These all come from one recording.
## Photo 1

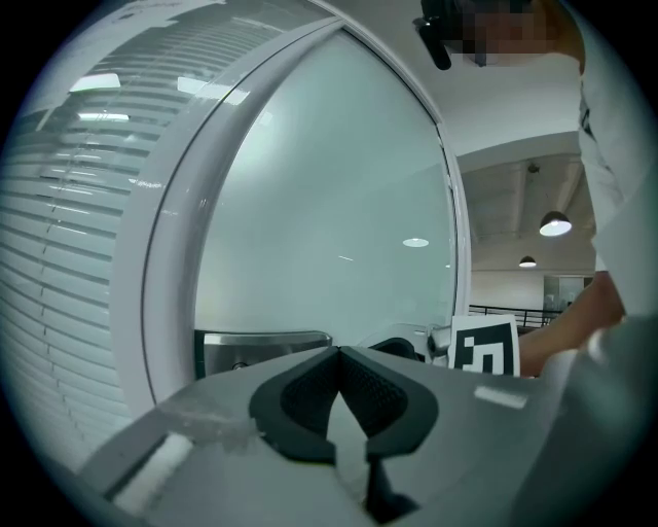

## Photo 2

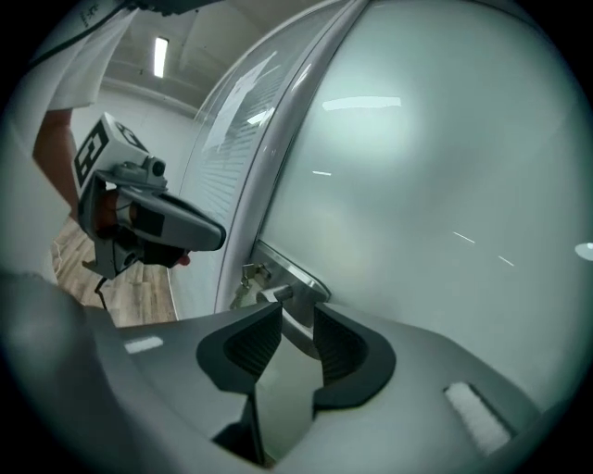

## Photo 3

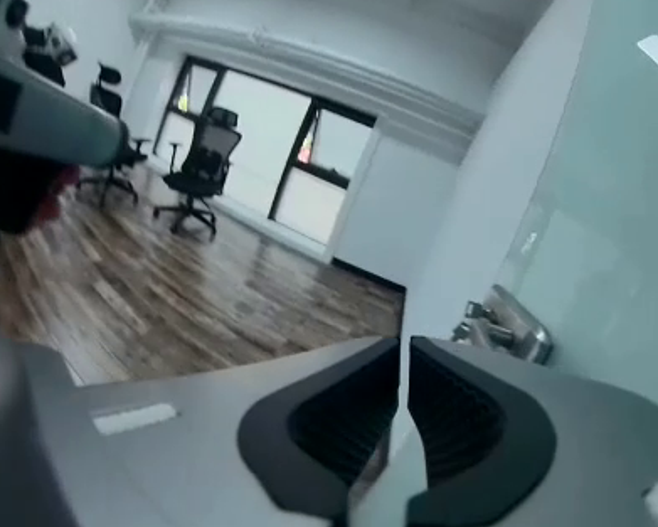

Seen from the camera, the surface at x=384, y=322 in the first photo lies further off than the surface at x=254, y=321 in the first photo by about 143 mm.
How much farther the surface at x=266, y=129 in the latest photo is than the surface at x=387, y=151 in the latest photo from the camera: 598 mm.
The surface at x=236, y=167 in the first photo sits 143 mm from the camera.
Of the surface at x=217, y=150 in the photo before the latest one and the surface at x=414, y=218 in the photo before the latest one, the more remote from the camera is the surface at x=217, y=150 in the photo before the latest one.
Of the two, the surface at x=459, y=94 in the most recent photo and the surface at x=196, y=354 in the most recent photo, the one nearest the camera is the surface at x=196, y=354 in the most recent photo.
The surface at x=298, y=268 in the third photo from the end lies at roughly 193 mm from the camera.
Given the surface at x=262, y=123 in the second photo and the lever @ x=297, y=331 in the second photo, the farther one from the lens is the surface at x=262, y=123 in the second photo.
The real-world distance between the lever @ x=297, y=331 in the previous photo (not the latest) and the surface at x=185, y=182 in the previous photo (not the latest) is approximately 1070 mm.
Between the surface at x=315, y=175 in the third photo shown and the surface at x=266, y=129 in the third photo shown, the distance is 923 mm.
